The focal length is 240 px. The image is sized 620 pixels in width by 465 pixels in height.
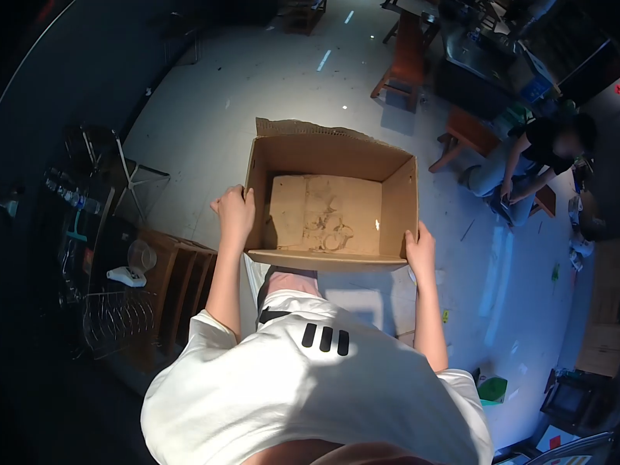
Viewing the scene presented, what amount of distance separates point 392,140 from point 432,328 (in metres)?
1.630

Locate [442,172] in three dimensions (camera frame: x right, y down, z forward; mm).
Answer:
(1032, -474, 1620)

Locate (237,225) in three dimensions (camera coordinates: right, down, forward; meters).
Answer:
(-0.127, -0.012, 0.403)

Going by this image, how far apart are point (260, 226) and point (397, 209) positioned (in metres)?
0.372

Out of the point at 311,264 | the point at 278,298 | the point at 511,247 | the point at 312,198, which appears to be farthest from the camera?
the point at 511,247

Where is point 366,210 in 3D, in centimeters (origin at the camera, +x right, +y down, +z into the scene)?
(16.4, -6.4, 67.9)

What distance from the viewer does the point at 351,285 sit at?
1.529 meters

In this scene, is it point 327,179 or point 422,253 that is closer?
point 422,253

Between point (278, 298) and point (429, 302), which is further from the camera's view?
point (278, 298)

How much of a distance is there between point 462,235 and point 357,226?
1.355 metres

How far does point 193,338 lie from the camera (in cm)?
26.5

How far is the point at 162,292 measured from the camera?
84.9 cm

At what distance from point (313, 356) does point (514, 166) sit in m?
1.676

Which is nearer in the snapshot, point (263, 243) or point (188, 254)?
point (263, 243)

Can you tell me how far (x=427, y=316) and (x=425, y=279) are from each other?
2.85 inches

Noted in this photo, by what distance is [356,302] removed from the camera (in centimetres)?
150.8

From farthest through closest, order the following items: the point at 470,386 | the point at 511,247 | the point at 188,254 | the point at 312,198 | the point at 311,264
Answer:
the point at 511,247
the point at 188,254
the point at 312,198
the point at 311,264
the point at 470,386

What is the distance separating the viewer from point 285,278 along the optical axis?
0.671 m

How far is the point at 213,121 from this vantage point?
65.92 inches

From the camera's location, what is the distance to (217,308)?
396mm

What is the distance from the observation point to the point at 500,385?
4.012 ft

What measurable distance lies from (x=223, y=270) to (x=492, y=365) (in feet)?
7.490

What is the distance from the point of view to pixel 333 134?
45.4cm
